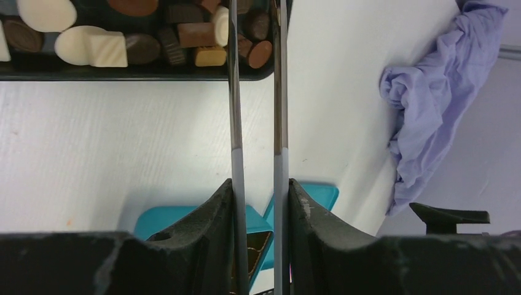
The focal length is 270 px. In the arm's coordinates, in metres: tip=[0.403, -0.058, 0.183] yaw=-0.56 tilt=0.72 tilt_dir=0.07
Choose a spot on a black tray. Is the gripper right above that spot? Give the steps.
Black tray: pixel (31, 67)
Going straight down, the gripper lands at: (164, 104)
Offset right in the picture: about -0.092 m
Offset up in the picture: about 0.051 m
Picture right, in the arm's axes = (cos(yaw), sin(yaw)) = (cos(-0.56), sin(-0.56)) = (0.847, -0.531)
Picture up, in the arm's axes = (-sin(yaw), cos(yaw)) = (0.531, 0.847)
Move = offset right * picture right + offset up * picture up = -0.092 * (0.847, -0.531) + 0.051 * (0.531, 0.847) = (-0.051, 0.092) m
Target = tip + move = (0.403, -0.058) + (-0.051, 0.092) = (0.352, 0.034) m
Distance to move = sqrt((-0.051)^2 + 0.092^2) = 0.105 m
Lined up (within 0.02 m)? 0.105 >= 0.02, so no
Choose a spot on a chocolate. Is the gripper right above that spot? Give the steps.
Chocolate: pixel (24, 38)
Going straight down, the gripper lands at: (164, 104)
Offset right in the picture: about -0.090 m
Offset up in the picture: about 0.070 m
Picture right, in the arm's axes = (cos(yaw), sin(yaw)) = (cos(-0.56), sin(-0.56)) = (0.847, -0.531)
Picture up, in the arm's axes = (-sin(yaw), cos(yaw)) = (0.531, 0.847)
Move = offset right * picture right + offset up * picture up = -0.090 * (0.847, -0.531) + 0.070 * (0.531, 0.847) = (-0.039, 0.107) m
Target = tip + move = (0.403, -0.058) + (-0.039, 0.107) = (0.364, 0.049) m
Distance to move = sqrt((-0.039)^2 + 0.107^2) = 0.114 m
Lined up (within 0.02 m)? 0.114 >= 0.02, so no
